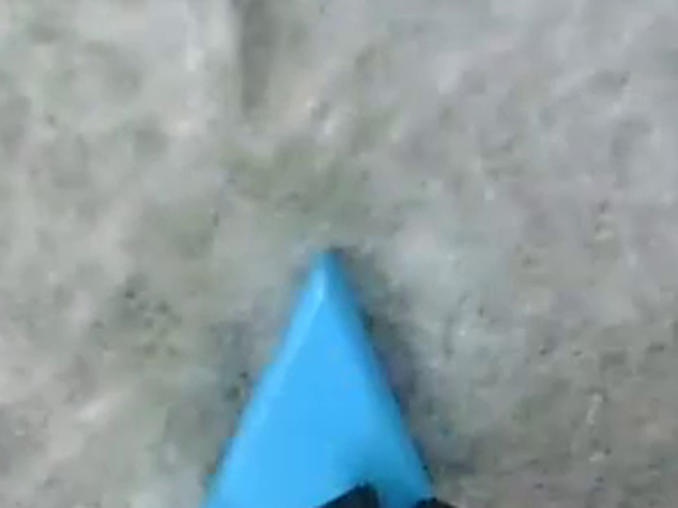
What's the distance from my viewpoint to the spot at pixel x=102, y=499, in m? Roughly 0.127 m.
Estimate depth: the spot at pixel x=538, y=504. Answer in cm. 12.0 cm, roughly.
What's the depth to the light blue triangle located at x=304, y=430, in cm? Estimated at 11.6 cm.
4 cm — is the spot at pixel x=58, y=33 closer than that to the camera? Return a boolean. False
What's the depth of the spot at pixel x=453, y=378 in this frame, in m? 0.116 m or so.
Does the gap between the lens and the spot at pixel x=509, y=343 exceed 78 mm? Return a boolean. True
